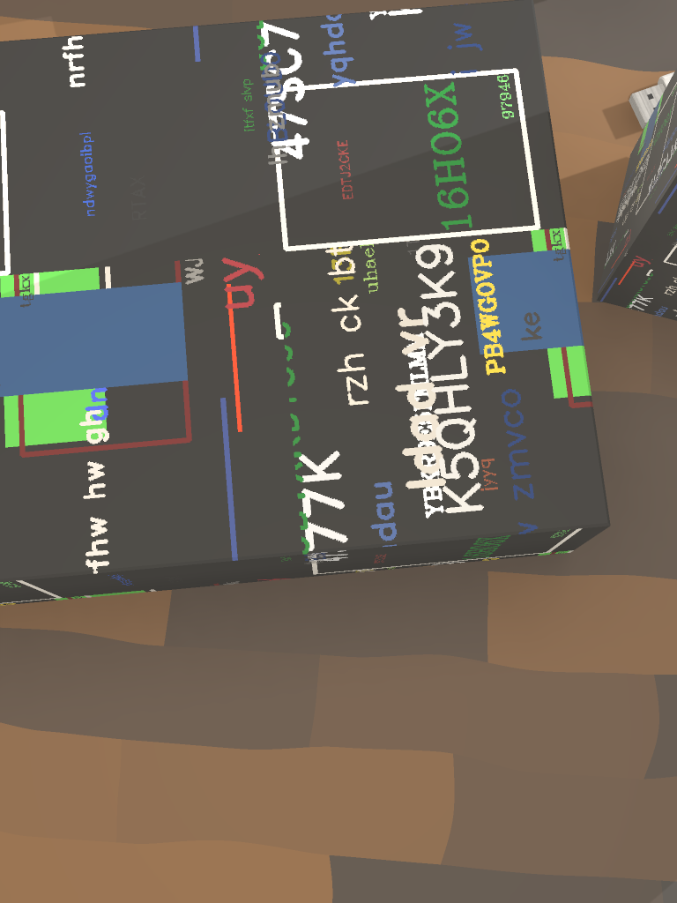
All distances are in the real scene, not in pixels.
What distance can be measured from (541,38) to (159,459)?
0.215 metres

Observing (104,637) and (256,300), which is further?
(104,637)

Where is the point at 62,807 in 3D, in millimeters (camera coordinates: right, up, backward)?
(-85, -109, -354)

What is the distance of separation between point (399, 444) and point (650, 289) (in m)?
0.109

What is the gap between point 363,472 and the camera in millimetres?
320

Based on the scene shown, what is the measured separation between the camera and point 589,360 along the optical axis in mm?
387

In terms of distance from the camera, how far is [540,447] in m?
0.322

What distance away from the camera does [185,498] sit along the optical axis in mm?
318

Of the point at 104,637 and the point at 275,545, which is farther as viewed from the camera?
the point at 104,637

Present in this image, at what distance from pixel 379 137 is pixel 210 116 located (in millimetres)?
51

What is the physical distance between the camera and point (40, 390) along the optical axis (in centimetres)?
32.5

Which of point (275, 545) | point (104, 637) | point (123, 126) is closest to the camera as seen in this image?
point (275, 545)

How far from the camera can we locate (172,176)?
33.9cm

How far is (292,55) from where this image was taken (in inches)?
13.72

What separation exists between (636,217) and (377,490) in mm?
118

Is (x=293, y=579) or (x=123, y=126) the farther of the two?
(x=293, y=579)

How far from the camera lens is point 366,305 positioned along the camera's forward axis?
1.086 ft

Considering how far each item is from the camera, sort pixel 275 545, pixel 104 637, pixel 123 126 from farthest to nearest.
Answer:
pixel 104 637, pixel 123 126, pixel 275 545

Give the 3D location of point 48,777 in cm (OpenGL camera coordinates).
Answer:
(-9.0, -10.1, -35.6)

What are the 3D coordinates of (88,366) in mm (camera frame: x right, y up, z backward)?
(-71, 24, -327)

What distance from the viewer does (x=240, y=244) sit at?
0.335 meters

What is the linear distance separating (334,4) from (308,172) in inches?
4.30

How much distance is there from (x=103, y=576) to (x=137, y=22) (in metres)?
0.210
